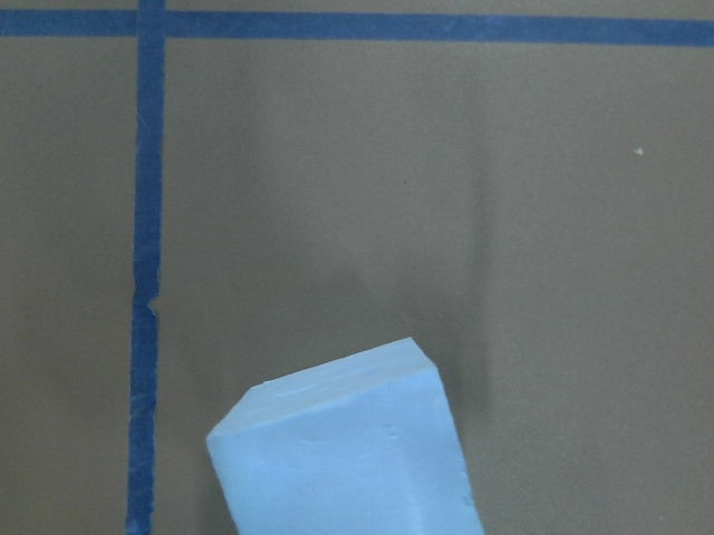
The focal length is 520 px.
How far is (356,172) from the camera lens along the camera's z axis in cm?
19.2

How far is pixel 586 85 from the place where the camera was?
7.57 inches

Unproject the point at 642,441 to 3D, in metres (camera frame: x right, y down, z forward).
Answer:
(0.107, 0.065, 0.193)

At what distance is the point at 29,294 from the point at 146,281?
44 millimetres

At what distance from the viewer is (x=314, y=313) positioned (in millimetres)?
192

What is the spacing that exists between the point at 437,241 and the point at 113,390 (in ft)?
0.436

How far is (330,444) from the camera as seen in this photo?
132 mm

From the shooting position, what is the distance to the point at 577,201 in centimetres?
19.3

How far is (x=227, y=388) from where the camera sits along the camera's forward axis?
19.2cm

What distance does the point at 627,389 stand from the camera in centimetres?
19.3

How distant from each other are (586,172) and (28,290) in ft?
0.695

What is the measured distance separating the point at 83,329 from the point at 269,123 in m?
0.103

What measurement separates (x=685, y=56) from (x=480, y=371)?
141 mm

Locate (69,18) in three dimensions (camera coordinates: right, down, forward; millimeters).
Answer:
(-107, -94, 191)

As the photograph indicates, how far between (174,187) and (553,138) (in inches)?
5.59

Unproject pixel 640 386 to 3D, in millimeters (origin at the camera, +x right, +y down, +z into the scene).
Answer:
(106, 44, 193)

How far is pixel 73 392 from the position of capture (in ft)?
0.630

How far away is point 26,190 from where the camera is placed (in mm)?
192
